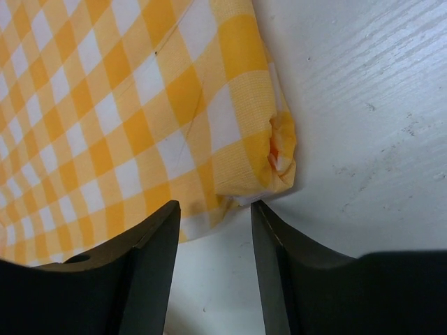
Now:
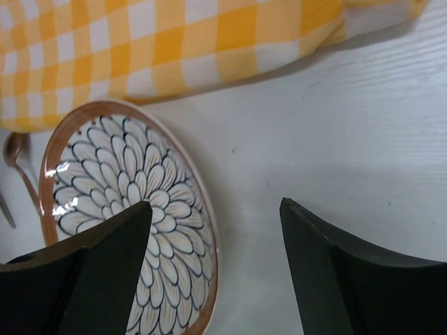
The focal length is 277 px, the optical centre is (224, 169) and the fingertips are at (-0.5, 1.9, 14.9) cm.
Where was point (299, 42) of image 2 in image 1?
[208, 216]
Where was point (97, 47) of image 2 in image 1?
[69, 218]
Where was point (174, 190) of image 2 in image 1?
out of view
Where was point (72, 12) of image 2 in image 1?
[44, 190]
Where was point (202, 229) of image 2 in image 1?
out of view
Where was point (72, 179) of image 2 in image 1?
out of view
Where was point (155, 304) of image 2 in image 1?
out of view
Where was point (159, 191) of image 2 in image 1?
out of view
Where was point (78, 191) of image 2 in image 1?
out of view
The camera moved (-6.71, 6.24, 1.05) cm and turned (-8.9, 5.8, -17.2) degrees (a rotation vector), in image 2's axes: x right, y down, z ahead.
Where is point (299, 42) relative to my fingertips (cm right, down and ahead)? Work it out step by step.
Same point in image 1: (208, 216)
Lens distortion: small
Corrected for the turn = (208, 216) rotated by (8.9, -5.8, 17.2) degrees = (173, 162)
Shift in x = 173 - 299 = -126 px
Pixels from centre = 173 - 224 = -51 px
Depth = (focal length * move right - pixels from centre * move ahead) / shift = (277 * (-6.71) - (-51) * 1.05) / (-126) = (-1858.67 - (-53.55)) / (-126) = -1805.12 / (-126) = 14.3 cm
Right of the camera = (x - centre x) * depth / focal length = (299 - 224) * 14.3 / 277 = 3.9 cm
Down from the camera = (y - centre y) * depth / focal length = (42 - 169) * 14.3 / 277 = -6.6 cm
From the fingertips = (right, down, depth) - fingertips = (3.9, -6.6, 14.3) - (-0.5, 1.9, 14.9) = (4.4, -8.5, -0.6) cm
Between the fingers? no
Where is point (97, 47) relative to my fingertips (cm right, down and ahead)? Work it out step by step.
Same point in image 1: (69, 218)
Lens distortion: small
Corrected for the turn = (69, 218) rotated by (8.9, -5.8, 17.2) degrees = (29, 122)
Shift in y = 122 - 47 = 75 px
Pixels from centre = 122 - 169 = -47 px
Depth = (focal length * move down - pixels from centre * move ahead) / shift = (277 * 6.24 - (-47) * 1.05) / 75 = (1728.48 - (-49.35)) / 75 = 1777.83 / 75 = 23.7 cm
Right of the camera ≈ -11.0 cm
Down from the camera ≈ -10.6 cm
From the fingertips = (right, down, depth) - fingertips = (-11.0, -10.6, 23.7) - (-0.5, 1.9, 14.9) = (-10.5, -12.5, 8.8) cm
Between the fingers? no
